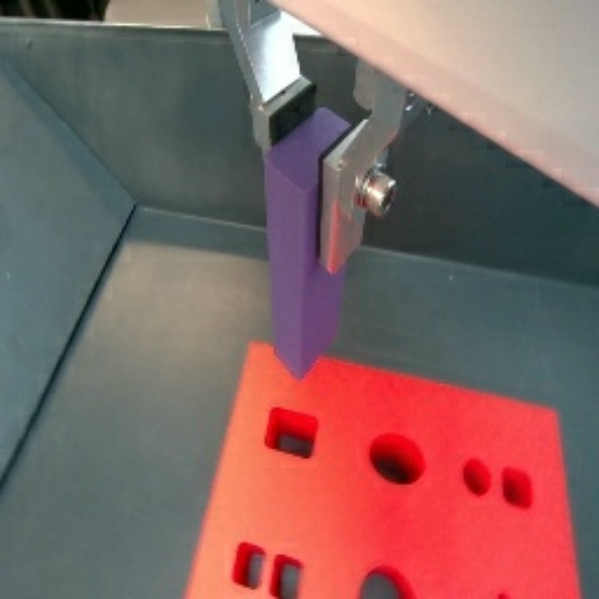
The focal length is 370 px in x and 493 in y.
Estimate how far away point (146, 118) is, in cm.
37.6
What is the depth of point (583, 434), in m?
0.296
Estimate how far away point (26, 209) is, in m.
0.360
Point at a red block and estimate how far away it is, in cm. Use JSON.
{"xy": [328, 478], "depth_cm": 24.9}
